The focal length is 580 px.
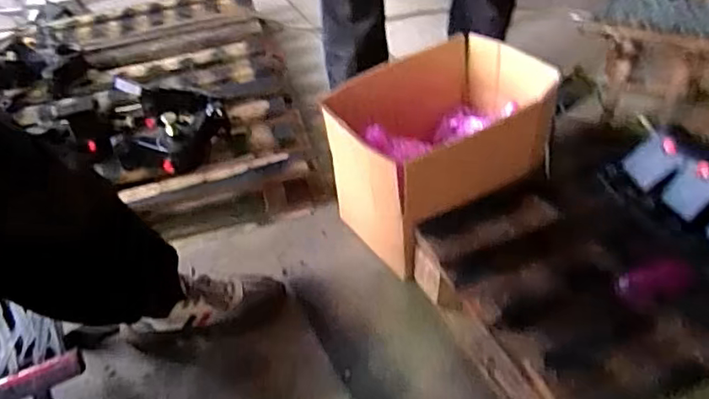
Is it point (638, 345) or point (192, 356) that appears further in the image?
point (192, 356)

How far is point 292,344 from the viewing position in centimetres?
87.0

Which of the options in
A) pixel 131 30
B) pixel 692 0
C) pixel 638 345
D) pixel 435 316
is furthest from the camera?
pixel 131 30

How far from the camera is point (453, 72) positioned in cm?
104.2

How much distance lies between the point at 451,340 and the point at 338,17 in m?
0.63

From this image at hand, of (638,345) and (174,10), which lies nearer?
(638,345)

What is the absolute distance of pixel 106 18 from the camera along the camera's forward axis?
1.58m

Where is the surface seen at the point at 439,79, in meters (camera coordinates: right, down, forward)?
(0.154, -0.218, 1.046)

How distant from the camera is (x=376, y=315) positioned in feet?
2.93

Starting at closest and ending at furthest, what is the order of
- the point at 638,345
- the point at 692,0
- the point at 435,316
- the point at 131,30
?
the point at 638,345 < the point at 435,316 < the point at 692,0 < the point at 131,30

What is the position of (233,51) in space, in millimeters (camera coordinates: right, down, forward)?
(-292, -359, 1379)

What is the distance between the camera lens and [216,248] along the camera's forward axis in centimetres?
104.4

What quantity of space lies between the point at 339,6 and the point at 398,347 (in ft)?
2.08

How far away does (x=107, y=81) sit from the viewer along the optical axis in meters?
1.33

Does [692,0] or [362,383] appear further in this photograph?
[692,0]

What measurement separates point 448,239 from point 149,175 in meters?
0.57

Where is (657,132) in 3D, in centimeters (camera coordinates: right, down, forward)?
(45.4, -10.0, 87.7)

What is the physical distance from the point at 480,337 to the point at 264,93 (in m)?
0.70

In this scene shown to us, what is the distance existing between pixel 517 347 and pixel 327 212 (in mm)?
457

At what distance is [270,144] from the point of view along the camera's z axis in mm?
1120

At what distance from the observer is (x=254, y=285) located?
910 mm

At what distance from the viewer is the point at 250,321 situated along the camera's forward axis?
89.7 centimetres

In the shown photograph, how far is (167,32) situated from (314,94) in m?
0.45
